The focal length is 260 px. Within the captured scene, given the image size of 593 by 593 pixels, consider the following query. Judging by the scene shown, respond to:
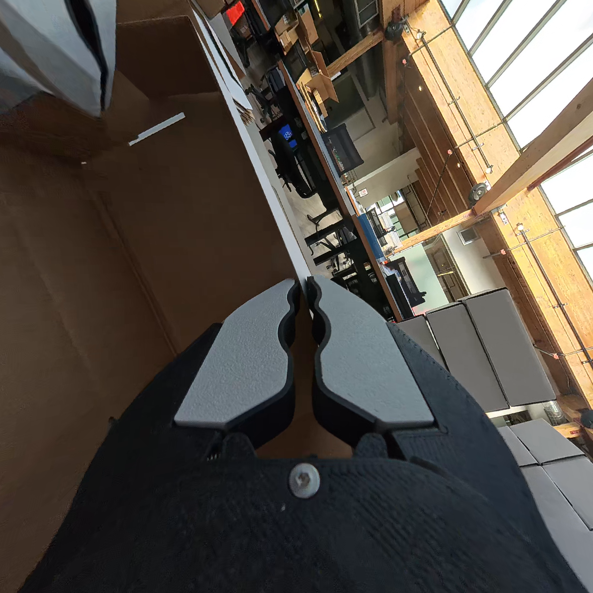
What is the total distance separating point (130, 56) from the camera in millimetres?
135

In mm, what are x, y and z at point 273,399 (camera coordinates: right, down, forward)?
(-6, 27, 69)

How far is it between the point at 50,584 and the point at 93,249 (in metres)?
0.16

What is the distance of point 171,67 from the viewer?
0.14m

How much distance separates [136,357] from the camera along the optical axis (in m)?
0.15

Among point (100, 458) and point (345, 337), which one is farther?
point (345, 337)

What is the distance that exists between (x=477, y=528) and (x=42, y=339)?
0.530 feet

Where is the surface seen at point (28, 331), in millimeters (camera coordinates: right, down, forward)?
(-114, 15, 117)

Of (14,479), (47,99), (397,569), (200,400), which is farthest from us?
(47,99)

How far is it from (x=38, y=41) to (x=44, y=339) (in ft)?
0.36

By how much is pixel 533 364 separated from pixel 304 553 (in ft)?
1.42

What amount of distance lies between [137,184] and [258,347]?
14.8 centimetres

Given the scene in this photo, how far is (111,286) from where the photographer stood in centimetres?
15.7

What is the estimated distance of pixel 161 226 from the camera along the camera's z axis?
0.17 m

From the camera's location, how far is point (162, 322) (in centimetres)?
17.7

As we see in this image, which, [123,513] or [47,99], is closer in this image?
[123,513]

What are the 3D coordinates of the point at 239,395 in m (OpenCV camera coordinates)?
(-0.015, 0.026, 0.070)

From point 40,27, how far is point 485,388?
1.608 ft

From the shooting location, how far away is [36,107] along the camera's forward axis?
0.13 m

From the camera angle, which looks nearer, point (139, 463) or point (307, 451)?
point (139, 463)

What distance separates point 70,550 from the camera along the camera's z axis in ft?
0.15

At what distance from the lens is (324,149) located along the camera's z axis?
2.04m

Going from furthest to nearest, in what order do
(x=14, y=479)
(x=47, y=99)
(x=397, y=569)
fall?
(x=47, y=99) > (x=14, y=479) > (x=397, y=569)
